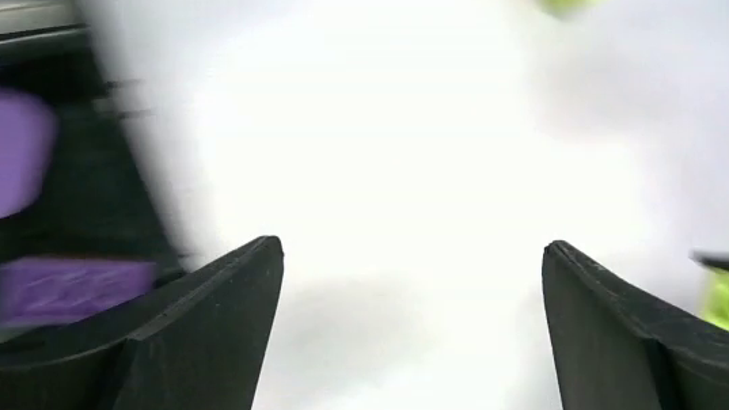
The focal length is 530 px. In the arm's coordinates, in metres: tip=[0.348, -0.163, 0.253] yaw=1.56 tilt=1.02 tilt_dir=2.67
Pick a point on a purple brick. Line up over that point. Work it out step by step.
Purple brick: at (42, 289)
Spot straight below the gripper: (207, 209)
Gap right in the picture ≈ -0.087 m
Gap up in the picture ≈ -0.038 m
Picture right, in the arm's axes = (cos(yaw), sin(yaw)) = (cos(1.56), sin(1.56)) = (0.011, 1.000)
Picture up, in the arm's axes = (-sin(yaw), cos(yaw)) = (-1.000, 0.011)
Move = gap right × picture right + gap up × picture up = -0.087 × (0.011, 1.000) + (-0.038) × (-1.000, 0.011) = (0.037, -0.087) m
Target = tip + move = (0.348, -0.163) + (0.037, -0.087) = (0.385, -0.250) m
Length of the move = √(0.037² + (-0.087)²) = 0.095 m
Lined up before moving (within 0.02 m)? 0.095 ≥ 0.02, so no
